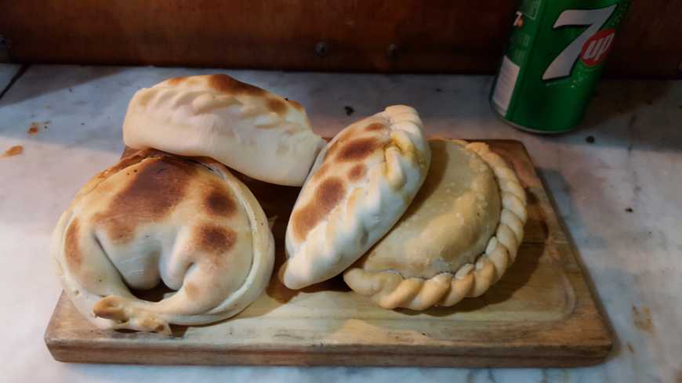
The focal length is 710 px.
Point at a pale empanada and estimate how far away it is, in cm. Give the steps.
Pixel: (162, 243)
Edges: (51, 251), (272, 236)
Span in the image = sqrt((272 - 51)**2 + (251 - 236)**2) = 222 px
Real span ~ 10.7 cm
Distance from the camera = focal length * real span / span in the image = 710 * 10.7 / 222 = 34.2 cm
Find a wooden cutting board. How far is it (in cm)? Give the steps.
Pixel: (374, 332)
Edges: (48, 348), (589, 293)
Span in the image = sqrt((589 - 48)**2 + (348 - 293)**2) = 544 px
Real span ~ 27.3 cm
Distance from the camera = focal length * real span / span in the image = 710 * 27.3 / 544 = 35.6 cm
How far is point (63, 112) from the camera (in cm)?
52.7
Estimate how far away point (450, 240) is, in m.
0.352
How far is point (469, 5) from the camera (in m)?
0.528
